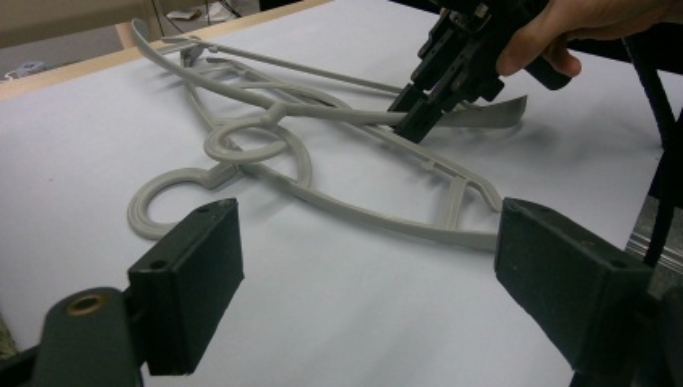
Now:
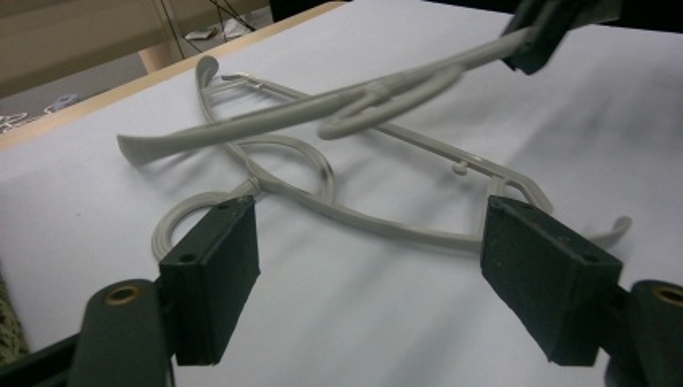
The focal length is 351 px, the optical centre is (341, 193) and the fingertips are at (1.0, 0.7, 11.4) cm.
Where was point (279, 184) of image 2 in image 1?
[258, 166]
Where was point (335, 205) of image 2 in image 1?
[313, 191]
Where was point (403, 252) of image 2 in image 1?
[380, 239]
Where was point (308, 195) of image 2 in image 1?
[287, 179]
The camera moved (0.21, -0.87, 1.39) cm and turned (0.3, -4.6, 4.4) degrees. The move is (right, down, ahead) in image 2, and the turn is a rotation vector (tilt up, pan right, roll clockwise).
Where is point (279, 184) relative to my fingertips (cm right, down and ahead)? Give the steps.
Match in image 1: (258, 166)
Lens distortion: small, but the shift is too small to rely on once the turn is undone
Depth by eye ≈ 25.6 cm
Right of the camera = (x - centre x) * depth / focal length = (279 - 341) * 25.6 / 351 = -4.5 cm
Down from the camera = (y - centre y) * depth / focal length = (184 - 193) * 25.6 / 351 = -0.7 cm
From the fingertips = (right, down, depth) - fingertips = (-4.5, -0.7, 25.6) - (1.0, 0.7, 11.4) = (-5.5, -1.4, 14.2) cm
Between the fingers? no
